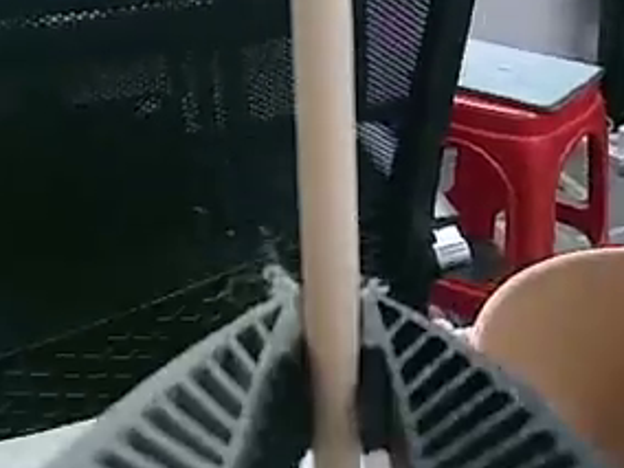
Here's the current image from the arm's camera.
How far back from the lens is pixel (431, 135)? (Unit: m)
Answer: 0.559 meters.
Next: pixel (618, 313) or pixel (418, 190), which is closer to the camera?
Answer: Pixel (618, 313).
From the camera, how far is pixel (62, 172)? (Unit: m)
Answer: 0.503 meters.
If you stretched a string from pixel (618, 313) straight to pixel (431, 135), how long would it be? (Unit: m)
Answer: 0.360 meters.
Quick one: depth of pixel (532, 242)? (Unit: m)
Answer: 1.137 meters.
